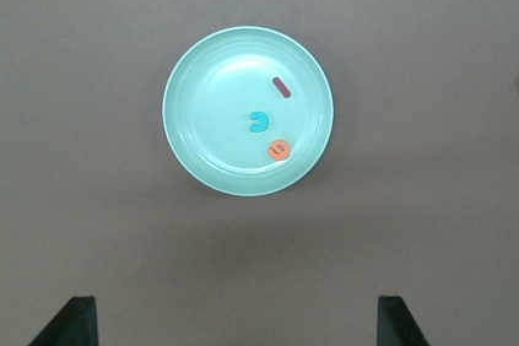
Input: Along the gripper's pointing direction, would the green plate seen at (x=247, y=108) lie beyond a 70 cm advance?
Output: No
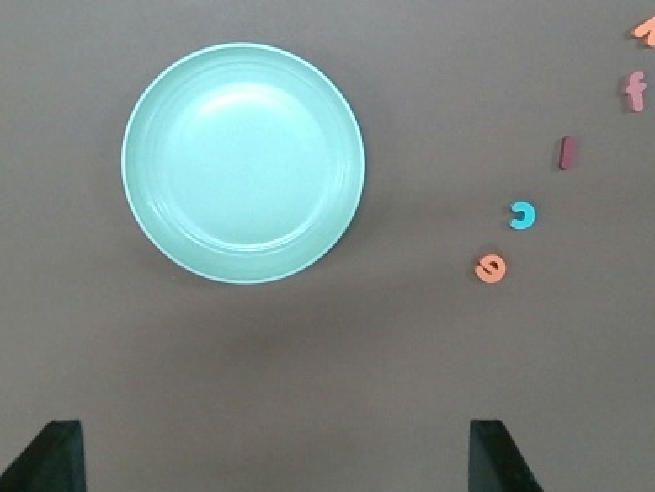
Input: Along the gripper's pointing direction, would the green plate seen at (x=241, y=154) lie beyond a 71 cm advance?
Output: No
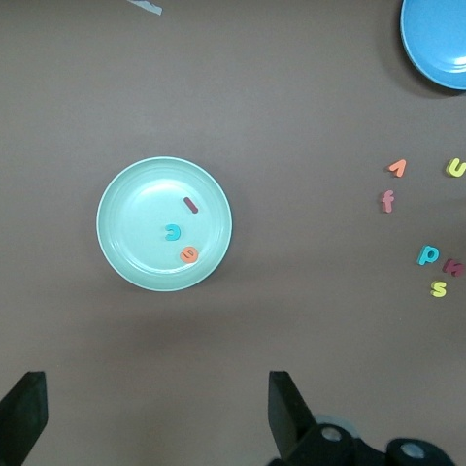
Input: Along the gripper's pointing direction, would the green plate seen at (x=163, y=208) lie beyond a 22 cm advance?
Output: Yes
